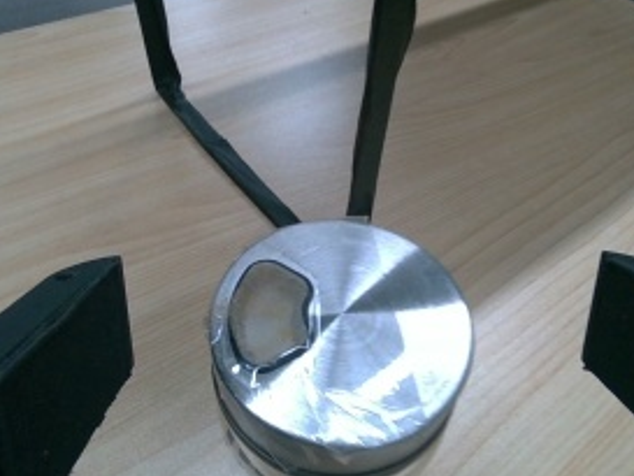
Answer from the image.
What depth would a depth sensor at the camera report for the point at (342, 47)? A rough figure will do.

18 inches.

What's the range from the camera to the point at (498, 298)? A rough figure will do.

11 inches.

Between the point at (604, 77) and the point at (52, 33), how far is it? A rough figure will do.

19 inches.

